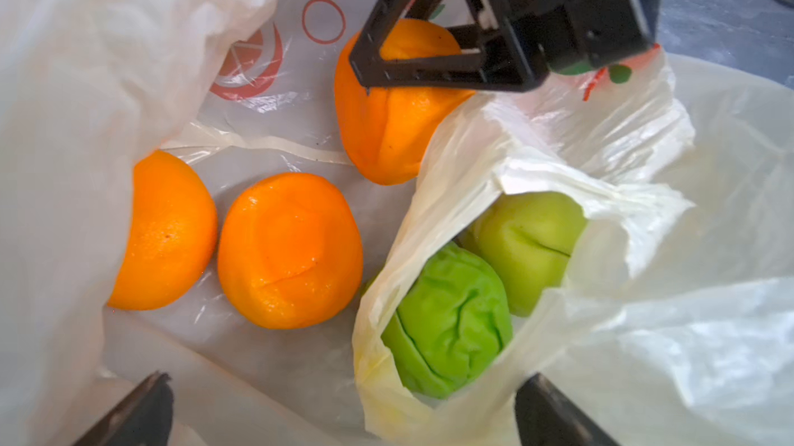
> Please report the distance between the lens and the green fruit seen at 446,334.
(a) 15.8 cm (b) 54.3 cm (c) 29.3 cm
a
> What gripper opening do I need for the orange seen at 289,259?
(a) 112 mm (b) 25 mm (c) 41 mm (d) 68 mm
d
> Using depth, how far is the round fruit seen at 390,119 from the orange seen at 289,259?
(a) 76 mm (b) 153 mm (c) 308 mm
a
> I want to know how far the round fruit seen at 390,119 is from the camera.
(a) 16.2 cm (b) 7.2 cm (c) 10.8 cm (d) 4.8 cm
a
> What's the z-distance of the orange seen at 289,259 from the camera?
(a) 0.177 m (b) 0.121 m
a
